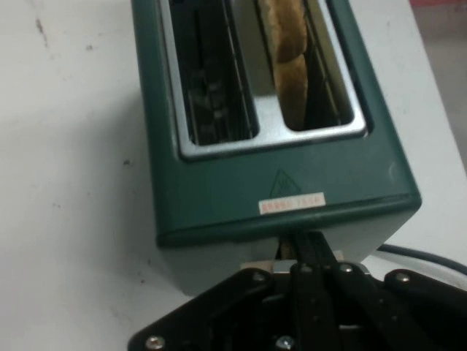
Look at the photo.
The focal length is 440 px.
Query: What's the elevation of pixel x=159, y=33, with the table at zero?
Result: It's 15.7 centimeters up.
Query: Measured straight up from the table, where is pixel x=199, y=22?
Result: Its height is 10.7 centimeters.
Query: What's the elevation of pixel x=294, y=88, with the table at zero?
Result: It's 16.1 centimeters up.
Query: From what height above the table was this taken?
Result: The camera is at 34.7 centimeters.
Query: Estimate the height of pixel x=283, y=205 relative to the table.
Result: It's 15.8 centimeters up.
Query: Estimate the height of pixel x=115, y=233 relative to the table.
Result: It's 0.0 centimeters up.
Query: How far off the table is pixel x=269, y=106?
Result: It's 15.8 centimeters up.
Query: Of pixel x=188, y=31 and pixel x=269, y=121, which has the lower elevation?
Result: It's pixel x=188, y=31.
